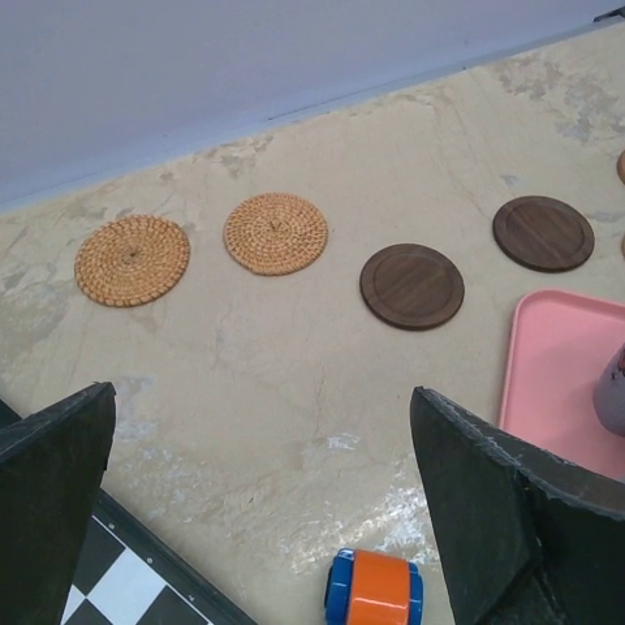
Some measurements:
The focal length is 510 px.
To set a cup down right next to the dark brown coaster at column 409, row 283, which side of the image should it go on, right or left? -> right
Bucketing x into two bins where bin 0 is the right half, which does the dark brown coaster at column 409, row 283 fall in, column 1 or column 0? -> column 0
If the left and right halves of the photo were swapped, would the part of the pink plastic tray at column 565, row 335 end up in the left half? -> yes
